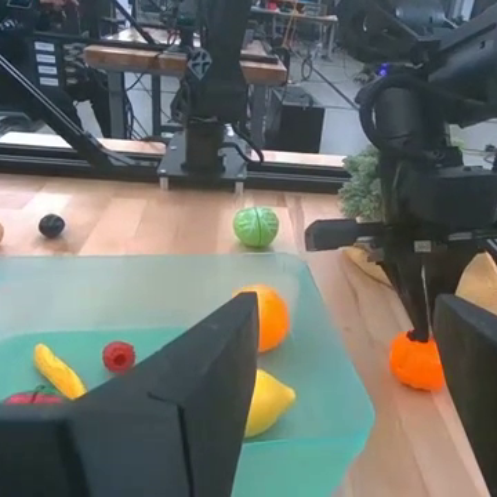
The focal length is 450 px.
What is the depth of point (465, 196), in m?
0.292
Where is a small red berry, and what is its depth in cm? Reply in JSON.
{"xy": [119, 354], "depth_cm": 32.7}
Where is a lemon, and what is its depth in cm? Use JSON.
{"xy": [272, 394], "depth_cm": 29.1}
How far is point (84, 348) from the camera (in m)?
0.352
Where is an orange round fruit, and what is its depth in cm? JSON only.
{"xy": [272, 304], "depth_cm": 35.2}
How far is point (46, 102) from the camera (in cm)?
58.4
